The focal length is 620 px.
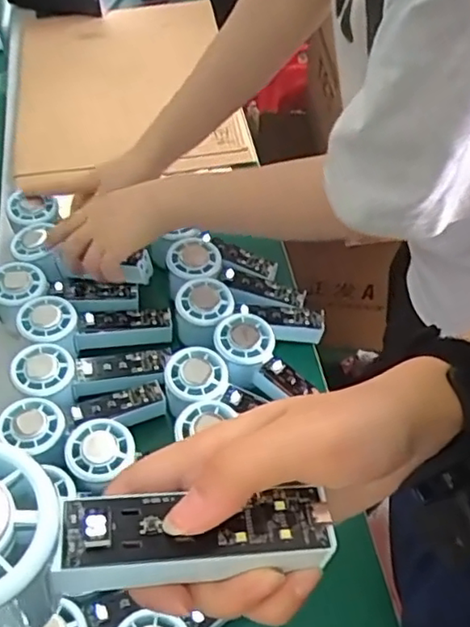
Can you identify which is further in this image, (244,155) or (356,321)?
(356,321)

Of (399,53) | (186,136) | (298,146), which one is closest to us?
(399,53)

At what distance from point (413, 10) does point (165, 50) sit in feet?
2.395

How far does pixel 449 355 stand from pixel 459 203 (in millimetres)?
200

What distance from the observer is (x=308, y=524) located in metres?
0.218

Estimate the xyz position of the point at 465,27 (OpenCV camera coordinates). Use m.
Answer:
(0.126, -0.155, 0.351)

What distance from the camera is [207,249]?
0.657 metres

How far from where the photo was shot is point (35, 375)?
55.9cm

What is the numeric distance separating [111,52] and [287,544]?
0.909 metres

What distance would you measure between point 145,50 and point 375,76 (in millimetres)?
676

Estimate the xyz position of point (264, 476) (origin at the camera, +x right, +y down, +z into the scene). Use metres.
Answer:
(0.010, 0.055, 0.206)

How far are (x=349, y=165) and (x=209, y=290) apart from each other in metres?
0.229

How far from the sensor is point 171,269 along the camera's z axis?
64.6 centimetres

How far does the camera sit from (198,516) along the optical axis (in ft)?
0.661

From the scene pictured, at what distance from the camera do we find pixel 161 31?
1006 millimetres

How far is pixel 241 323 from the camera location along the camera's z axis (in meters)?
0.595

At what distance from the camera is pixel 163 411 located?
583 mm

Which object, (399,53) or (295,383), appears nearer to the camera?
(399,53)

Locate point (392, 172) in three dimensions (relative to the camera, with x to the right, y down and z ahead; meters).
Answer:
(0.104, -0.093, 0.420)

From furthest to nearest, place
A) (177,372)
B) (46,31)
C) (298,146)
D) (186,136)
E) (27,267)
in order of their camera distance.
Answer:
(298,146)
(46,31)
(186,136)
(27,267)
(177,372)

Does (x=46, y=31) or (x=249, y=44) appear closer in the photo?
(x=249, y=44)

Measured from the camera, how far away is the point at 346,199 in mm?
447

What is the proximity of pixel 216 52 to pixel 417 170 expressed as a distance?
1.107 ft
